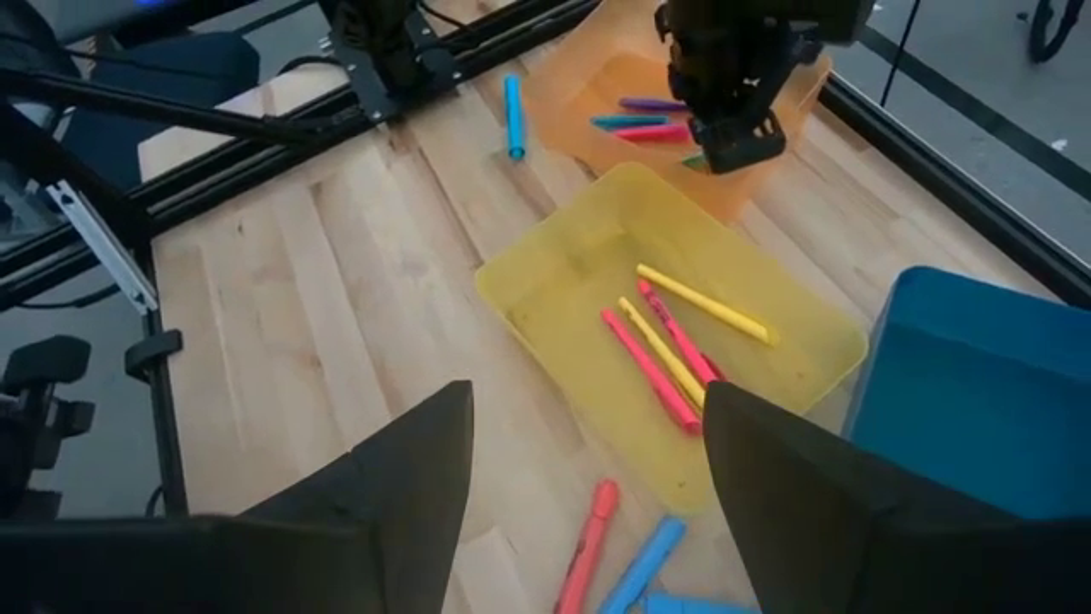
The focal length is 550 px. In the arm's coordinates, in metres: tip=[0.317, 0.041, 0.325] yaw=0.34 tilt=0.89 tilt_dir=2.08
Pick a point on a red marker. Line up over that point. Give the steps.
Red marker: at (604, 503)
Spot straight below the gripper: (648, 558)
Offset right in the image ≈ -0.029 m
Offset up in the image ≈ 0.038 m
Image right, in the arm's axes = (cos(yaw), sin(yaw)) = (cos(0.34), sin(0.34)) = (0.943, 0.333)
Image up, in the arm's axes = (-sin(yaw), cos(yaw)) = (-0.333, 0.943)
Move = offset right × image right + offset up × image up = -0.029 × (0.943, 0.333) + 0.038 × (-0.333, 0.943) = (-0.040, 0.026) m
Target = tip + move = (0.317, 0.041) + (-0.040, 0.026) = (0.277, 0.067) m
Distance to move = √((-0.040)² + 0.026²) = 0.048 m
Lined up before the move (within 0.02 m)? 0.048 ≥ 0.02, so no
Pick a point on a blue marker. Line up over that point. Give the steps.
Blue marker: at (669, 534)
Spot straight below the gripper: (648, 558)
Offset right in the image ≈ 0.016 m
Offset up in the image ≈ 0.016 m
Image right, in the arm's axes = (cos(yaw), sin(yaw)) = (cos(0.34), sin(0.34)) = (0.943, 0.333)
Image up, in the arm's axes = (-sin(yaw), cos(yaw)) = (-0.333, 0.943)
Move = offset right × image right + offset up × image up = 0.016 × (0.943, 0.333) + 0.016 × (-0.333, 0.943) = (0.010, 0.020) m
Target = tip + move = (0.317, 0.041) + (0.010, 0.020) = (0.327, 0.061) m
Distance to move = √(0.010² + 0.020²) = 0.022 m
Lined up before the move (within 0.02 m)? 0.022 ≥ 0.02, so no
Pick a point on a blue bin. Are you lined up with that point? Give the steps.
Blue bin: at (972, 399)
Spot straight below the gripper: (648, 558)
Offset right in the image ≈ 0.251 m
Offset up in the image ≈ 0.106 m
Image right, in the arm's axes = (cos(yaw), sin(yaw)) = (cos(0.34), sin(0.34)) = (0.943, 0.333)
Image up, in the arm's axes = (-sin(yaw), cos(yaw)) = (-0.333, 0.943)
Move = offset right × image right + offset up × image up = 0.251 × (0.943, 0.333) + 0.106 × (-0.333, 0.943) = (0.201, 0.184) m
Target = tip + move = (0.317, 0.041) + (0.201, 0.184) = (0.518, 0.225) m
Distance to move = √(0.201² + 0.184²) = 0.273 m
Lined up (within 0.02 m)? 0.273 ≥ 0.02, so no
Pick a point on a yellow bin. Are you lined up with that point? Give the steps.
Yellow bin: at (563, 275)
Spot straight below the gripper: (648, 558)
Offset right in the image ≈ -0.058 m
Offset up in the image ≈ 0.251 m
Image right, in the arm's axes = (cos(yaw), sin(yaw)) = (cos(0.34), sin(0.34)) = (0.943, 0.333)
Image up, in the arm's axes = (-sin(yaw), cos(yaw)) = (-0.333, 0.943)
Move = offset right × image right + offset up × image up = -0.058 × (0.943, 0.333) + 0.251 × (-0.333, 0.943) = (-0.138, 0.217) m
Target = tip + move = (0.317, 0.041) + (-0.138, 0.217) = (0.179, 0.258) m
Distance to move = √((-0.138)² + 0.217²) = 0.257 m
Lined up (within 0.02 m)? 0.257 ≥ 0.02, so no
